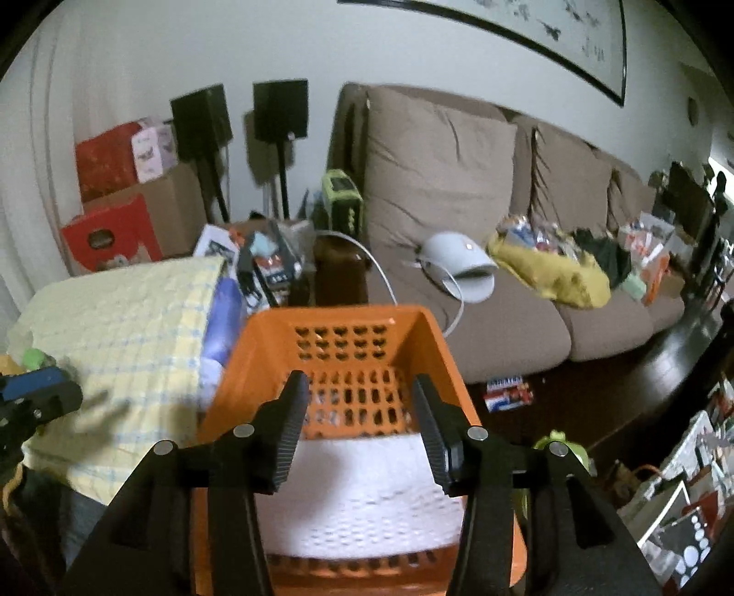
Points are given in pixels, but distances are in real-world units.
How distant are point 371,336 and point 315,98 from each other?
3.177ft

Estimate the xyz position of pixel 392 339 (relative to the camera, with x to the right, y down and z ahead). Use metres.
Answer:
(0.043, 0.048, 0.381)

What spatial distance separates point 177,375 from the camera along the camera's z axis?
25.1 cm

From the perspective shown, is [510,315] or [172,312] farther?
[510,315]

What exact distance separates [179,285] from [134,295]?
0.092 meters

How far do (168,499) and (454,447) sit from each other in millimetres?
80

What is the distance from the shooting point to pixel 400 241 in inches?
31.82

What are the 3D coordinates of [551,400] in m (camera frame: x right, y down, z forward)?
(0.737, 0.371, 0.857)

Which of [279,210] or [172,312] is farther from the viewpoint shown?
[279,210]

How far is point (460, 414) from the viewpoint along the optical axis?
8.7cm

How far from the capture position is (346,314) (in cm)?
36.7

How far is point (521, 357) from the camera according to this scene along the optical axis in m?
0.583

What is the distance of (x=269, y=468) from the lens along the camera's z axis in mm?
66

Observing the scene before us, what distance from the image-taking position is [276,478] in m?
0.065

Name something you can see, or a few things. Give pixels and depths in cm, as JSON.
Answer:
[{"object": "yellow cloth", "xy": [550, 270], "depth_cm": 67.1}, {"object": "beige sofa", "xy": [495, 321], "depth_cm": 61.1}, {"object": "basket", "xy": [330, 321], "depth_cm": 36.7}]

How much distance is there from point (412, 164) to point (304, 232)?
0.378m

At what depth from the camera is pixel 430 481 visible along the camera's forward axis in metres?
0.178

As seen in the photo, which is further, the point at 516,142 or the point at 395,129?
the point at 516,142
